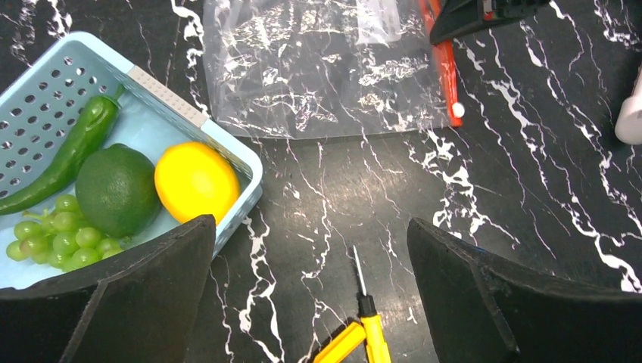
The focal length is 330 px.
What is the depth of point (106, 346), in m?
0.07
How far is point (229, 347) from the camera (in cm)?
30.5
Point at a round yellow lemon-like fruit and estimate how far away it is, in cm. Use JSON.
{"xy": [194, 175], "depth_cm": 27.2}
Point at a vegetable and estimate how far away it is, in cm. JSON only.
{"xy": [90, 131], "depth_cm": 30.9}
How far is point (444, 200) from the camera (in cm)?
33.9
